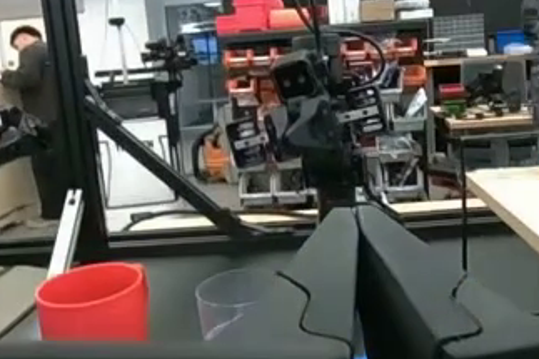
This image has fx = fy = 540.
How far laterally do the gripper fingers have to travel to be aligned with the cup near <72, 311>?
It's 0.186m to the left.
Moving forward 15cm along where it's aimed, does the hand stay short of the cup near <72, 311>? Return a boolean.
True
